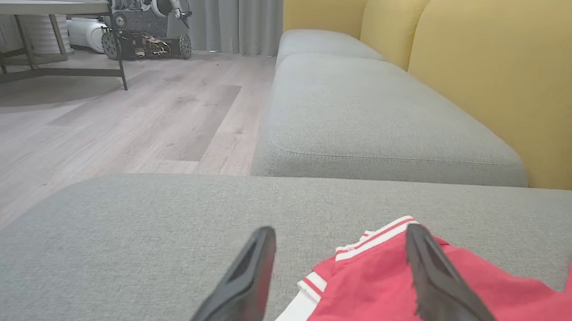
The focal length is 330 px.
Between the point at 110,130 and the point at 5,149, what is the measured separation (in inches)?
14.21

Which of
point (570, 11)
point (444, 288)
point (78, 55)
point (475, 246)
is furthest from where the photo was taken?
point (78, 55)

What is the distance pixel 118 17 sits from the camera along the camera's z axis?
3.001 metres

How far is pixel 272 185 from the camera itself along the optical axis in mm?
421

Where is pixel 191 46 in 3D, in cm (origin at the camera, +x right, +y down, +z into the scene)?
(-93.9, -115.8, 372.2)

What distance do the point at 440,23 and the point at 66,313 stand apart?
1.384 meters

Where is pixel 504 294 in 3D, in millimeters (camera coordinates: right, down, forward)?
(157, 96, 205)

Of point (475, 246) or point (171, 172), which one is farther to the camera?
point (171, 172)

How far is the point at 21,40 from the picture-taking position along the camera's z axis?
250.9cm

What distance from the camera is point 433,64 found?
1256 millimetres

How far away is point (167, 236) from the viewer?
31.3 centimetres

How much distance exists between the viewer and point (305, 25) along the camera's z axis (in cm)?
282.1

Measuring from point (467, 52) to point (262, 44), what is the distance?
2939mm

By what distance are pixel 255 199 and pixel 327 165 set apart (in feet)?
0.822

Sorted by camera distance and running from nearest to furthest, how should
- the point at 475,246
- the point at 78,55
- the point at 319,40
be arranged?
the point at 475,246 → the point at 319,40 → the point at 78,55

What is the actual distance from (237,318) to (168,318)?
0.185 m

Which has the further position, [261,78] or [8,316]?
[261,78]

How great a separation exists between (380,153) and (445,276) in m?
0.554

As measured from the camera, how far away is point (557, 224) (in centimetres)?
32.2

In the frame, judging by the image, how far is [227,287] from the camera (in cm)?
7.9

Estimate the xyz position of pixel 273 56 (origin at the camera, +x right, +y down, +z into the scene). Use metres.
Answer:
(-0.113, -1.097, 3.727)

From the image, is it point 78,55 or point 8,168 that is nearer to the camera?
point 8,168

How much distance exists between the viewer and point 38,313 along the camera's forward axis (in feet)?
0.783
